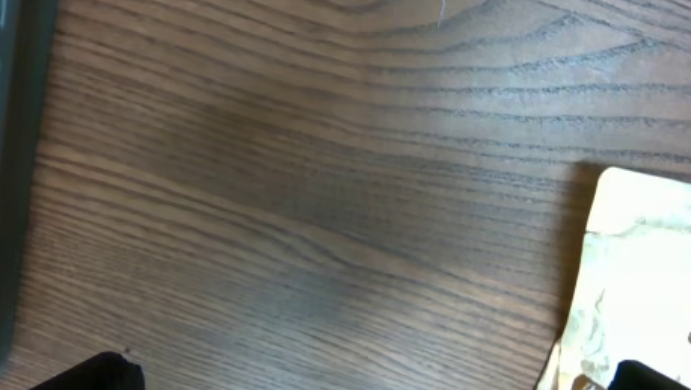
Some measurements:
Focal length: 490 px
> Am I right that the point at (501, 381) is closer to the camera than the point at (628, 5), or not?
No
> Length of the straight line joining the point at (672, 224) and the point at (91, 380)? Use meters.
0.205 m
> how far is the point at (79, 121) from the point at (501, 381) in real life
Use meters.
0.242 m
